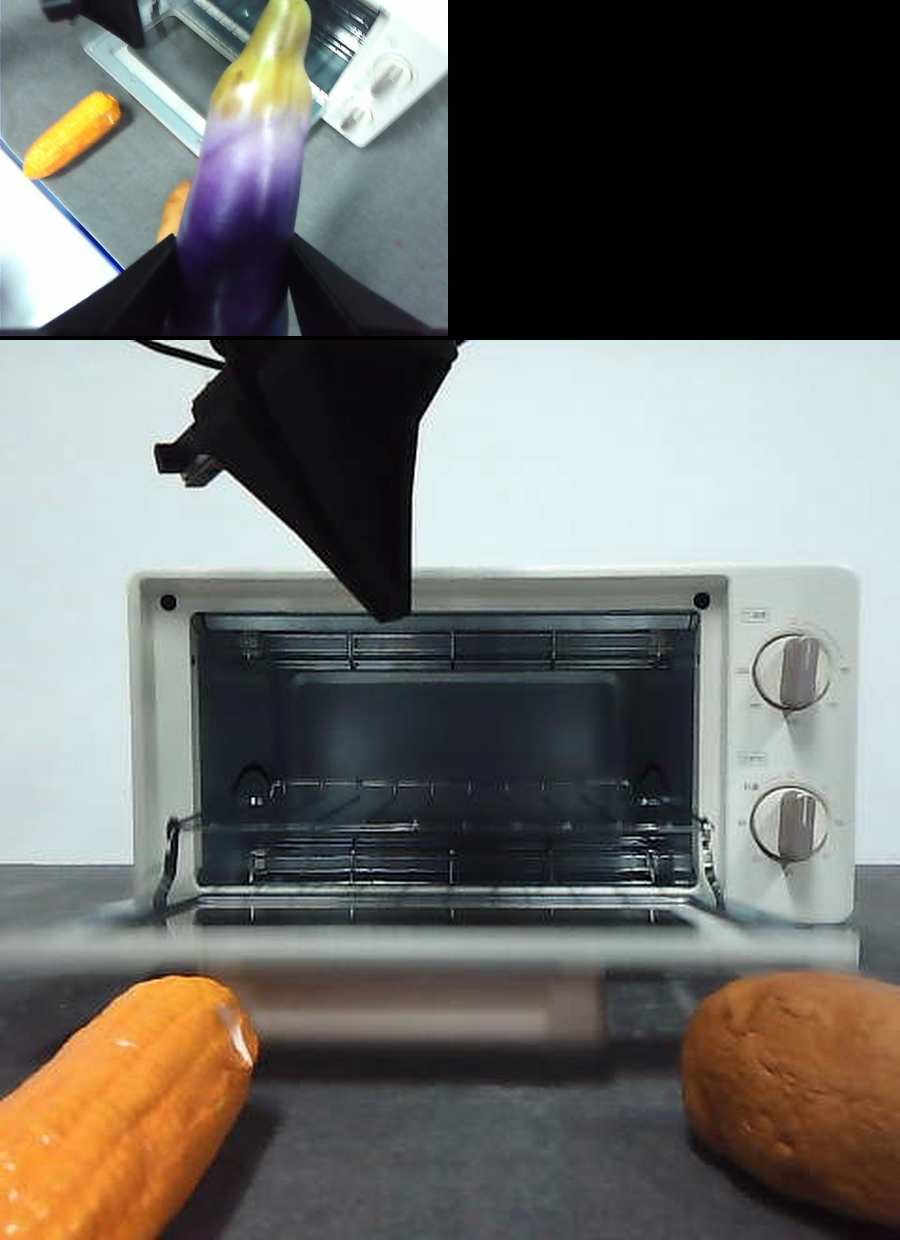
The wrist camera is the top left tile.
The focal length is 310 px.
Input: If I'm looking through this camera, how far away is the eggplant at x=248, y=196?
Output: 4 inches
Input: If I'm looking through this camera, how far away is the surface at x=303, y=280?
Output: 4 inches
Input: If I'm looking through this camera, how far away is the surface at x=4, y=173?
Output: 15 inches
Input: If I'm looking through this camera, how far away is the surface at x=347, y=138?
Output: 16 inches
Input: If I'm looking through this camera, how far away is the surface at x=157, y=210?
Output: 15 inches
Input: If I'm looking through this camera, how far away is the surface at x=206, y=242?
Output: 4 inches
